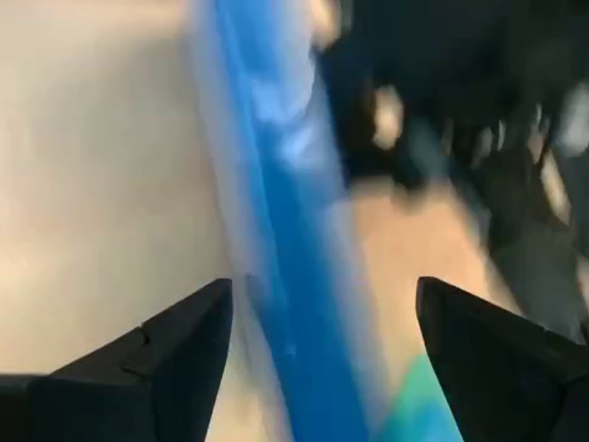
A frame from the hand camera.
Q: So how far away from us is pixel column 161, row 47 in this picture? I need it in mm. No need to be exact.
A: 188 millimeters.
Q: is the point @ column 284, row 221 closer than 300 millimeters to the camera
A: Yes.
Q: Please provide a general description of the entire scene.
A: The view is heavily blurred, with two dark gripper fingers entering from the lower left and lower right. A long blue strip with paler edges runs from the top down to the bottom, with a pale surface to its left. Dark, indistinct shapes fill the upper right, and a teal patch is visible near the bottom.
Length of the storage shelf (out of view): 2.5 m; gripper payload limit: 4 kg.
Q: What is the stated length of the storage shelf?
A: 2.5 m
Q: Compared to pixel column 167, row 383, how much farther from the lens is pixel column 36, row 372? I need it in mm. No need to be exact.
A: 64 millimeters.
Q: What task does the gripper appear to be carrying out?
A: The task is unclear, although the open gripper appears to be moving over or towards a long blue object.
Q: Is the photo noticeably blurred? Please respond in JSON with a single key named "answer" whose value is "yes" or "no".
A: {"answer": "yes"}
